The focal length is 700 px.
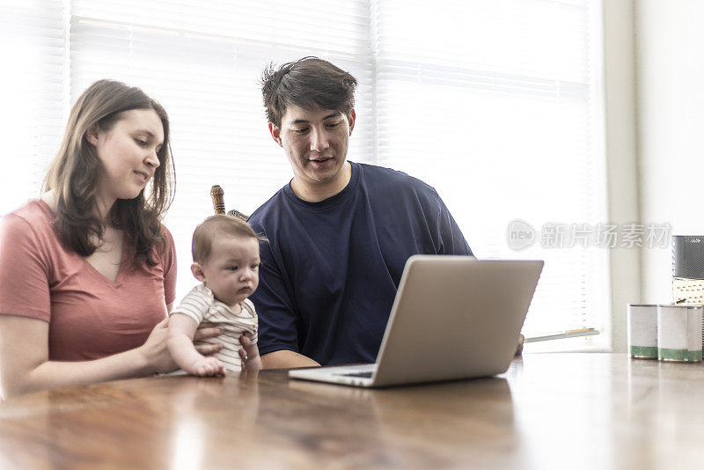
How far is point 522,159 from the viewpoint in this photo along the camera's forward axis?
4035mm

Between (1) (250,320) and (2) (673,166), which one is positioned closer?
(1) (250,320)

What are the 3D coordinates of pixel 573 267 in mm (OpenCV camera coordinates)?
(1325, 192, 4184)

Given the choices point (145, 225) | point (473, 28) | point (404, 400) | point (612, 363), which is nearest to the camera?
point (404, 400)

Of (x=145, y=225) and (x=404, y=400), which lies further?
(x=145, y=225)

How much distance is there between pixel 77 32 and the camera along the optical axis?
2.73 m

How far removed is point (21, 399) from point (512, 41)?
3.56 m

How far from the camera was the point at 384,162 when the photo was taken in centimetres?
351

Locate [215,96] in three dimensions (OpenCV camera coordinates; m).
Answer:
(-0.60, -0.60, 3.04)

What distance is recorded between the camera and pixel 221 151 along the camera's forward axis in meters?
3.04

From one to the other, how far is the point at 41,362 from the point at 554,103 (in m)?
3.45

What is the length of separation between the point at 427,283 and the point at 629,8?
151 inches

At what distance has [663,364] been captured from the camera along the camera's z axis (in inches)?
58.9

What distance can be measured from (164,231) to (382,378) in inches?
39.1

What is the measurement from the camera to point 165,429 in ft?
2.77

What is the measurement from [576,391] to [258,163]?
2.22 m

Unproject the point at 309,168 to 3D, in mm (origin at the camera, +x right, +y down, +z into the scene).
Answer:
(-128, -200, 2102)

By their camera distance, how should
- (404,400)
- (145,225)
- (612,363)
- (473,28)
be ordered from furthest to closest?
(473,28) > (145,225) > (612,363) > (404,400)

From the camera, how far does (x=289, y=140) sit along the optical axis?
2113 millimetres

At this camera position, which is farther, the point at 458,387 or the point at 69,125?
the point at 69,125

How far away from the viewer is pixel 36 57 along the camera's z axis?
2.62m

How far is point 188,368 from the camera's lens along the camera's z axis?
4.50 ft

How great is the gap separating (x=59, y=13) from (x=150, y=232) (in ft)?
4.41
